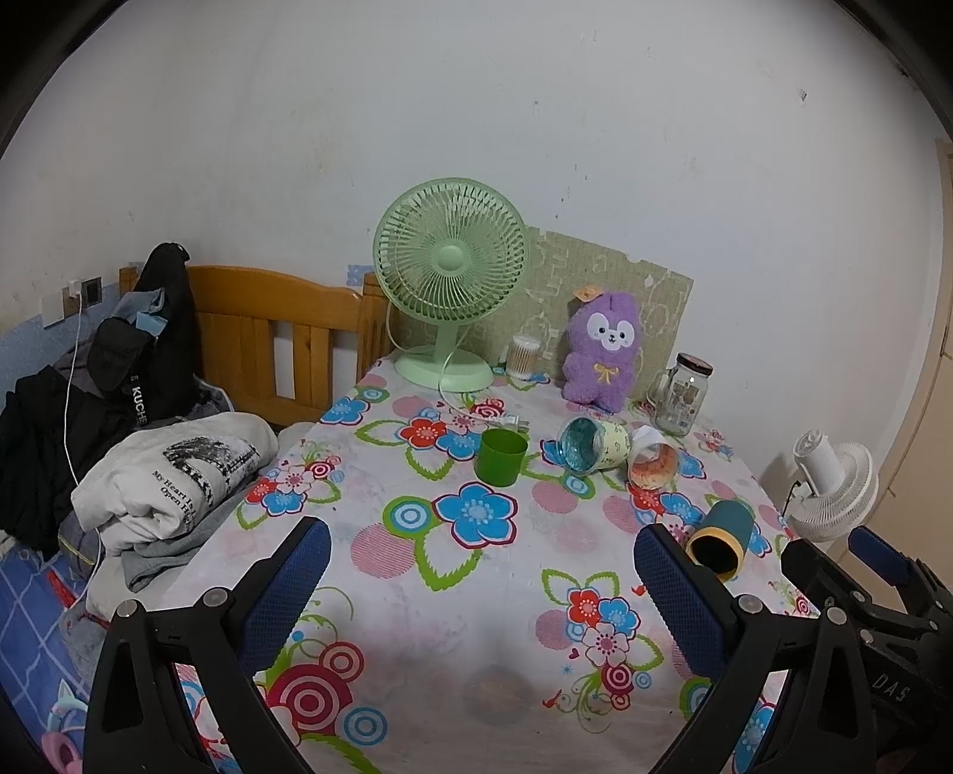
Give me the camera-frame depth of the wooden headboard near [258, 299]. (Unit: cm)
67.9 centimetres
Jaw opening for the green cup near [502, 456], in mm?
49 millimetres
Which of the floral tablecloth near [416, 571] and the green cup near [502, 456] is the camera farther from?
the green cup
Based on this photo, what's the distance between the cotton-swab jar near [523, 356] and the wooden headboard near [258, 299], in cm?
59.2 centimetres
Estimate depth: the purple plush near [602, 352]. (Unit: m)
0.612 metres
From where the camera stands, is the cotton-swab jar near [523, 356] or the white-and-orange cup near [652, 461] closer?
the white-and-orange cup
